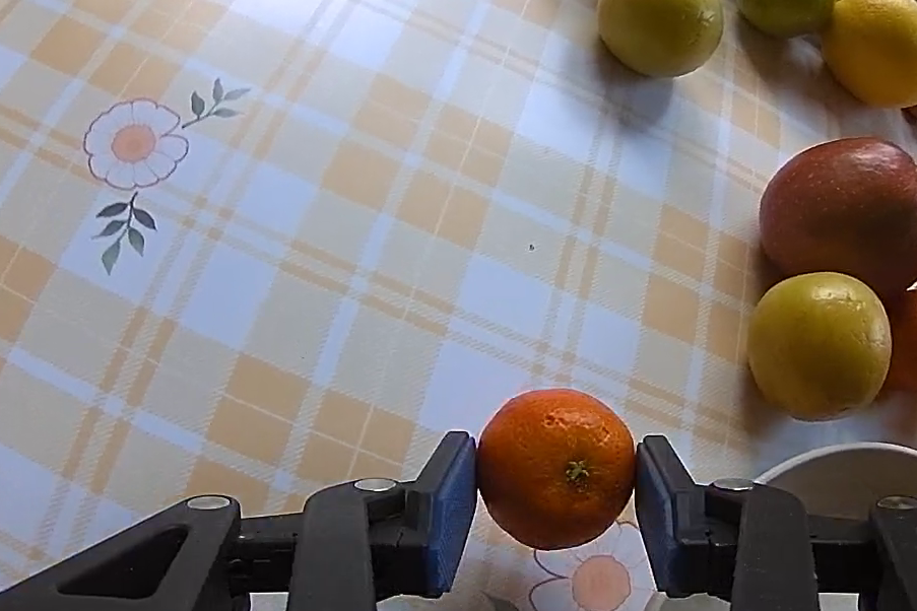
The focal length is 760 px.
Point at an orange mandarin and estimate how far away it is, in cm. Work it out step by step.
Pixel: (551, 450)
Edges: (557, 388), (557, 549)
Size in the image = 549 - 388 = 161 px
True size ≈ 3.2 cm
Distance from the camera = focal length · true size / size in the image = 760 · 3.2 / 161 = 15.1 cm
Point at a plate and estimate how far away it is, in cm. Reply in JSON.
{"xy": [859, 473], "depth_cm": 21.7}
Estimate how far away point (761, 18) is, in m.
0.327
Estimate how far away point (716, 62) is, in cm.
31.4
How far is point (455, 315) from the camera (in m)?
0.213
